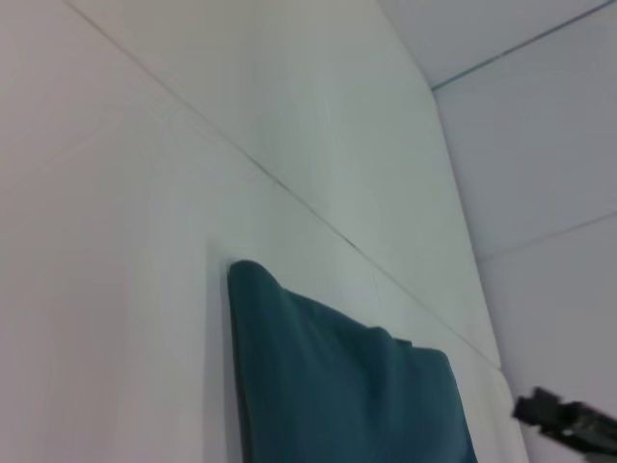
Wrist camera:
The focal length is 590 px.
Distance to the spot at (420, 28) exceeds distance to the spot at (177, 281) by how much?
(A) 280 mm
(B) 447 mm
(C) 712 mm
C

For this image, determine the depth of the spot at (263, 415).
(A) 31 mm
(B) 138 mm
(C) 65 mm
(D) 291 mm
D

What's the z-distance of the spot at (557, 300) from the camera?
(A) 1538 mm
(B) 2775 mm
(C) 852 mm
C

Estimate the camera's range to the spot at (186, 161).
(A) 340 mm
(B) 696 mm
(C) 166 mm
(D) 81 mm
A

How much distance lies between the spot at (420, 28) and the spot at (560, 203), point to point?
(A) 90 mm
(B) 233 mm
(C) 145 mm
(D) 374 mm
D

